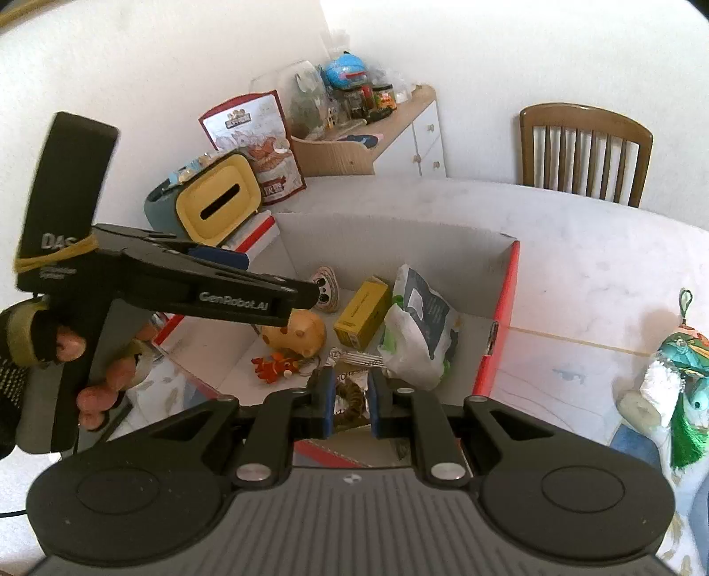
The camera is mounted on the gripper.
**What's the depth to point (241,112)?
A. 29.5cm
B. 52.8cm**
B. 52.8cm

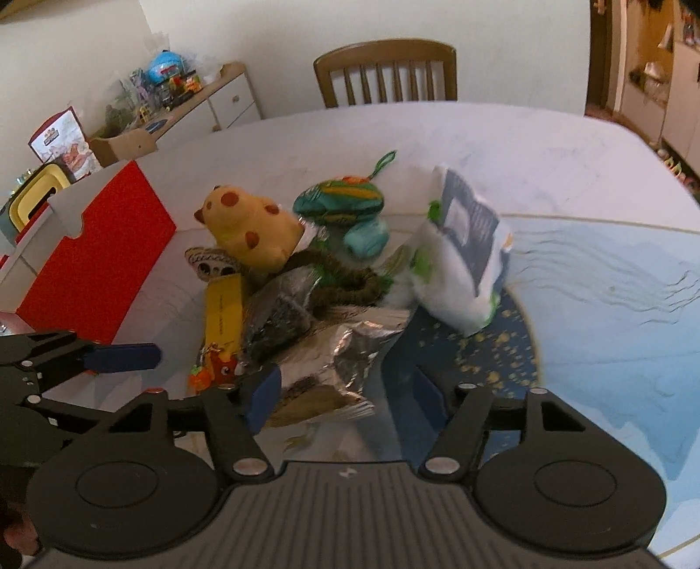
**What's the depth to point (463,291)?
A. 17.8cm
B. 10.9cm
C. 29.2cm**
A. 17.8cm

